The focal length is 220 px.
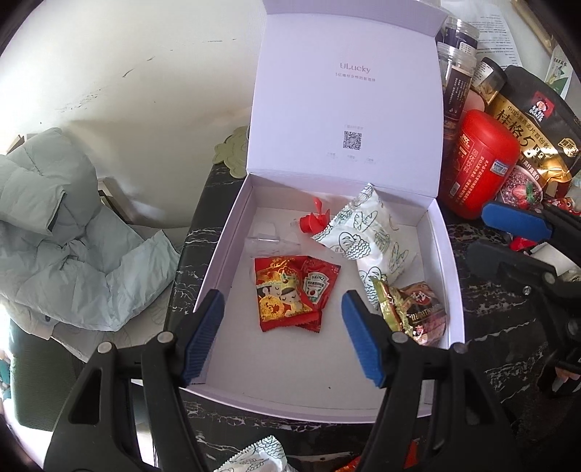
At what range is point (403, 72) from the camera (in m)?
0.180

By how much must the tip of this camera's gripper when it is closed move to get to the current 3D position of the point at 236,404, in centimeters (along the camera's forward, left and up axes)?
(-1.2, 3.2, -8.4)

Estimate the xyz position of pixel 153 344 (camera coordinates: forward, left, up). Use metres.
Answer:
(0.065, 0.049, -0.041)

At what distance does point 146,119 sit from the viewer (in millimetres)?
386

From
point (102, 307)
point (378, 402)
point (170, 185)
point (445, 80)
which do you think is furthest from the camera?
point (170, 185)

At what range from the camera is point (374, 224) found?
0.621 feet

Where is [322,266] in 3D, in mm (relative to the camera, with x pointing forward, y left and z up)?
(230, -41, -35)

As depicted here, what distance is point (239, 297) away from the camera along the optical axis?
21.4 cm

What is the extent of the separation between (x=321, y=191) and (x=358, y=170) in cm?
4.9

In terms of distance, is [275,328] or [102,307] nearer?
[275,328]

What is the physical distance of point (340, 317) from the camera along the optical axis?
0.199 metres

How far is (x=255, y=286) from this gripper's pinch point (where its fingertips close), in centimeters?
9.7

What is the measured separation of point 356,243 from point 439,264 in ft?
0.328

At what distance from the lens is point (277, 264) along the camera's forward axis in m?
0.209

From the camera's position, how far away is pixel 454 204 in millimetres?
263

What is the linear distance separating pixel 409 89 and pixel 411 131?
0.173 ft

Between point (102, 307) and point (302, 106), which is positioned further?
point (102, 307)

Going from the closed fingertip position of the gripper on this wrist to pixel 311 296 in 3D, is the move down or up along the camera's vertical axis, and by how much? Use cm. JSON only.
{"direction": "down", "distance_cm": 2.6}

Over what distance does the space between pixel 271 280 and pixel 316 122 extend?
0.167 metres

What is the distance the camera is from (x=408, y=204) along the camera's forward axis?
232 millimetres

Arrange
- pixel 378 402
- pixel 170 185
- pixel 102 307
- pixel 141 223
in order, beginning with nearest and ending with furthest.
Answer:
pixel 378 402, pixel 102 307, pixel 170 185, pixel 141 223

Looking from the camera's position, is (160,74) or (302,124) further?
(160,74)

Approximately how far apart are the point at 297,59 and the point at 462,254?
325 millimetres

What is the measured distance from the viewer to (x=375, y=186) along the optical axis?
0.739 feet

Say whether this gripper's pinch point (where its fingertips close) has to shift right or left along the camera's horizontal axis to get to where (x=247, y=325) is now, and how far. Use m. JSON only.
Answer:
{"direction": "left", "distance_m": 0.035}

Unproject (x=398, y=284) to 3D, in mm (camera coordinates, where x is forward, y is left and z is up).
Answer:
(215, -124, -56)

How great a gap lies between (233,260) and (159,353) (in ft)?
0.527
